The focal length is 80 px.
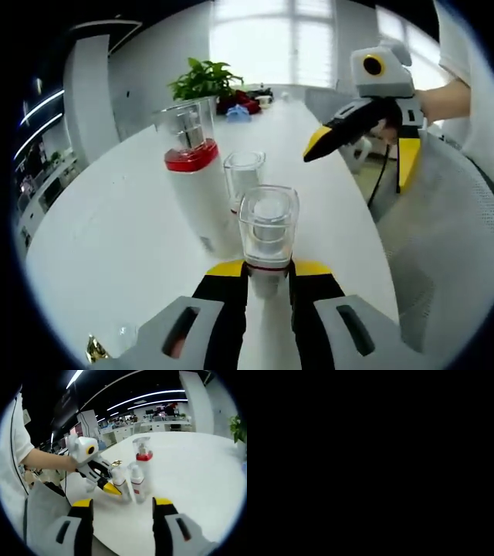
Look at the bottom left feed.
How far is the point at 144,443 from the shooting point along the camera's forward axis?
7.00 inches

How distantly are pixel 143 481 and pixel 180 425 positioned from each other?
330.3cm

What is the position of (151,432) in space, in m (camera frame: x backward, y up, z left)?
(-1.017, 0.407, -0.390)

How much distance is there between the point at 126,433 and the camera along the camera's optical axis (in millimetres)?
2602

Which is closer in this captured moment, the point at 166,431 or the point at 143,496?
the point at 143,496

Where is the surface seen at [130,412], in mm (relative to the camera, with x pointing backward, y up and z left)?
(-4751, 3370, -561)

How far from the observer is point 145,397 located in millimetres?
3985

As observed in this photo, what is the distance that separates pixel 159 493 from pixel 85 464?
23.5cm

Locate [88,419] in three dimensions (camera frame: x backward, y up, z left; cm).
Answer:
(-402.4, 253.1, 202.9)

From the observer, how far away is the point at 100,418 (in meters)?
4.93

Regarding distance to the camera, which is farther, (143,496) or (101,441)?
(101,441)

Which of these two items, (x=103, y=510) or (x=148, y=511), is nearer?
(x=148, y=511)

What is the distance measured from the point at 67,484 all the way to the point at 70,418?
563 mm

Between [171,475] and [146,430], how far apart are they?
443.3 cm

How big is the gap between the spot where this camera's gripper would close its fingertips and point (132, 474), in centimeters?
6.2

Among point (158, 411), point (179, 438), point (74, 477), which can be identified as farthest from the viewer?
point (158, 411)

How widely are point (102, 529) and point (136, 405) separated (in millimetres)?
6012

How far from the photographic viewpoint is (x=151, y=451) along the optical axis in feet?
0.64

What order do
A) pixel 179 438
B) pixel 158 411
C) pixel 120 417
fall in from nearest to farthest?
pixel 179 438 < pixel 158 411 < pixel 120 417

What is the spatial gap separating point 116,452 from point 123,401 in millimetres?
5010

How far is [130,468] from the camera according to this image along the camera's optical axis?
183 mm

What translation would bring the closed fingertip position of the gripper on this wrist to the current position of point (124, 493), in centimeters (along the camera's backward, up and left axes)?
(-7.3, -2.4, 0.6)

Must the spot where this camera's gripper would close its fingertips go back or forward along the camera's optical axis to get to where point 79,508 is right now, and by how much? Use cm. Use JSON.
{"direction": "back", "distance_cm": 5.4}

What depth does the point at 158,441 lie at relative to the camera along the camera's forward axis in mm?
625

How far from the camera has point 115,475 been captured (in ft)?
0.60

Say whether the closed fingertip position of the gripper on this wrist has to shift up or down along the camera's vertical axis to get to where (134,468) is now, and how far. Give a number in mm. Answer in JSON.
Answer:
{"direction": "up", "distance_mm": 44}

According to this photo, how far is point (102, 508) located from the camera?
22.7cm
